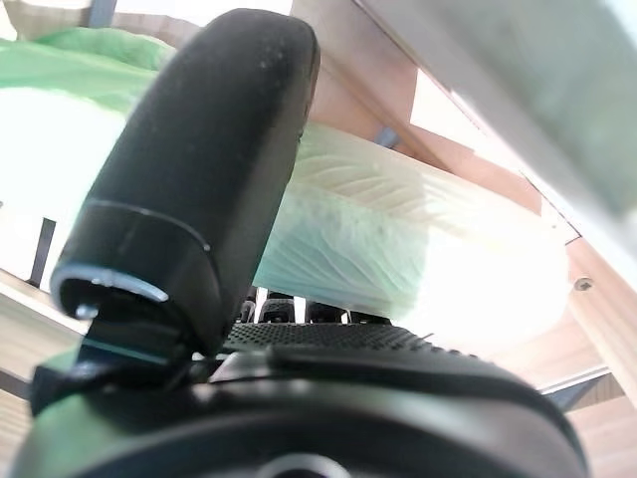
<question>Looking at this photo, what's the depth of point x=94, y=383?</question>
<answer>2.0 in</answer>
